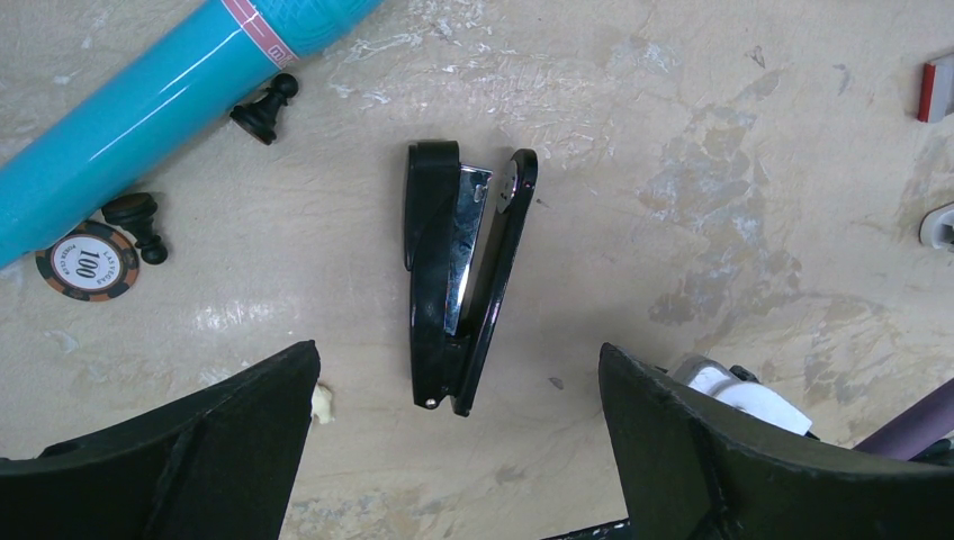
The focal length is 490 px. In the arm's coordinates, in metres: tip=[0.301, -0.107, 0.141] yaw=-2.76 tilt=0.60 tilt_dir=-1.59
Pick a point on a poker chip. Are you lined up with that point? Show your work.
Poker chip: at (88, 267)
Going straight down, the gripper lands at: (413, 263)
Error right in the image ≈ -0.151 m
Error up in the image ≈ 0.002 m
Image right, in the arm's axes = (cos(yaw), sin(yaw)) = (cos(-2.76), sin(-2.76)) = (-0.928, -0.372)
Image up, in the arm's axes = (-sin(yaw), cos(yaw)) = (0.372, -0.928)
Move = error right · image right + error up · image up = -0.151 · (-0.928, -0.372) + 0.002 · (0.372, -0.928) = (0.141, 0.054) m
Target = tip + move = (0.301, -0.107) + (0.141, 0.054) = (0.442, -0.053) m
Distance to move = √(0.141² + 0.054²) = 0.151 m
Lined up (within 0.02 m)? 0.151 ≥ 0.02, so no
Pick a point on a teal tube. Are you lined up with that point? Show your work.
Teal tube: at (240, 38)
Going straight down, the gripper lands at: (413, 263)
Error right in the image ≈ -0.066 m
Error up in the image ≈ 0.099 m
Image right, in the arm's axes = (cos(yaw), sin(yaw)) = (cos(-2.76), sin(-2.76)) = (-0.928, -0.372)
Image up, in the arm's axes = (-sin(yaw), cos(yaw)) = (0.372, -0.928)
Move = error right · image right + error up · image up = -0.066 · (-0.928, -0.372) + 0.099 · (0.372, -0.928) = (0.098, -0.067) m
Target = tip + move = (0.301, -0.107) + (0.098, -0.067) = (0.399, -0.174) m
Distance to move = √(0.098² + (-0.067)²) = 0.119 m
Lined up (within 0.02 m)? 0.119 ≥ 0.02, so no
